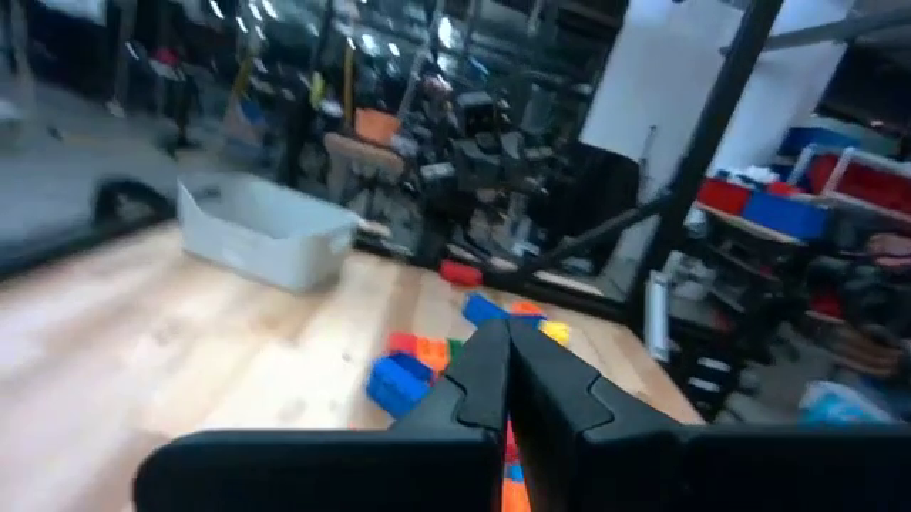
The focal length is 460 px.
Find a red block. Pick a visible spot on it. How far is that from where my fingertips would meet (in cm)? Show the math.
Where the fingertips would meet: pixel (502, 340), depth ≈ 11.0 cm
Red block: pixel (457, 272), depth ≈ 72.2 cm
Forward = object depth - fingertip depth = 72.2 - 11.0 = 61.2 cm
Right of the fingertips ≈ -1.4 cm
Down from the fingertips ≈ 0.0 cm
Total distance = √(forward² + right² + down²) = √(61.2² + (-1.4)² + 0.0²) = 61.2 cm
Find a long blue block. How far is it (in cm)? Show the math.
Position in the image: (396, 390)
Edge pixels: (381, 405), (406, 370)
Span in pixels = √((406 - 381)² + (405 - 370)²) = 43 px
Physical span ≈ 3.5 cm
Depth = focal length · physical span / span in pixels = 460 · 3.5 / 43 = 37.4 cm
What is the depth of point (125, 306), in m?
0.410
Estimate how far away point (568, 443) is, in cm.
6.1
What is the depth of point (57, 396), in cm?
30.0
